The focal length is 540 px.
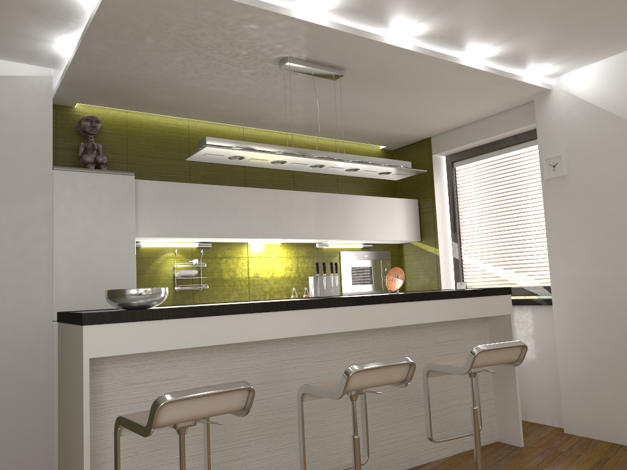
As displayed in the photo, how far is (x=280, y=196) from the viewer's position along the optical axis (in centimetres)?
471

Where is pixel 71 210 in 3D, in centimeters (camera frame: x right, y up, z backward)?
(-162, 17, -363)

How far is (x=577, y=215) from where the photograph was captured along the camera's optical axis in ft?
13.5

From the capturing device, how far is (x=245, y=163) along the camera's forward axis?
3379mm

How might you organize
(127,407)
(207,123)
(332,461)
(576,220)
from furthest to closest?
(207,123) → (576,220) → (332,461) → (127,407)

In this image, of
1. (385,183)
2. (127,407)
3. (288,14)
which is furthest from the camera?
(385,183)

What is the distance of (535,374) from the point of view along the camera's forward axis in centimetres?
450

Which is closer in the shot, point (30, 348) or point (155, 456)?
point (155, 456)

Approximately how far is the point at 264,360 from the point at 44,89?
233cm

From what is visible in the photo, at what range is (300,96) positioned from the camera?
4182 millimetres

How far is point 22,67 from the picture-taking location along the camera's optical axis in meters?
3.56

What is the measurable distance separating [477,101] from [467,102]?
0.26 ft

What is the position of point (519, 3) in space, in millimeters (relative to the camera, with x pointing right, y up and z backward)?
(1174, 1321, -3095)

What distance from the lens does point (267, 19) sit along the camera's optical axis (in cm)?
297

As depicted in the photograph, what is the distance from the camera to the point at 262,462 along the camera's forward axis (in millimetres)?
2961

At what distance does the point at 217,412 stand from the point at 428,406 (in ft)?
4.91

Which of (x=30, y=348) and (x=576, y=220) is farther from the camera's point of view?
(x=576, y=220)

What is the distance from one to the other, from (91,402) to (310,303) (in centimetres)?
119

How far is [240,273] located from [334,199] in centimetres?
110

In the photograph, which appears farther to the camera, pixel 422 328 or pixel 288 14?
pixel 422 328

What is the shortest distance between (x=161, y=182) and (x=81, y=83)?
876 mm

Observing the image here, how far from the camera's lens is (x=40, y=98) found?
3595 millimetres

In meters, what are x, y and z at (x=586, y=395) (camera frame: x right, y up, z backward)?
(2.02, -1.19, -4.02)
